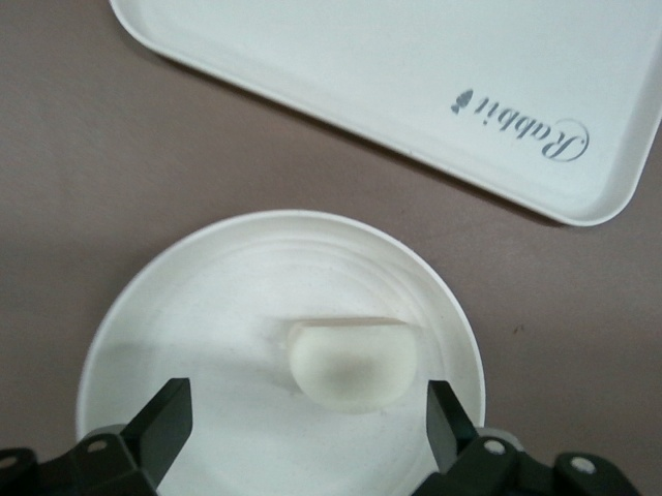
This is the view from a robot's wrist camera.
(1) Depth of the bun at 352,362 from the viewer (metres)?
Solution: 0.19
(2) The point at 418,398 is how far from the camera (metres)?
Solution: 0.22
(3) Check whether the distance from the camera to the point at 146,237 is below 0.5 m. Reply YES or NO.
Solution: YES.
(4) closer one? the point at 479,451 / the point at 372,403
Solution: point at 479,451
(5) what's the real distance the bun at 352,362 to the point at 194,398
I need it in metres.
Solution: 0.09
(6) Estimate the distance between the camera and the point at 353,42. I need it in metres.
Solution: 0.22
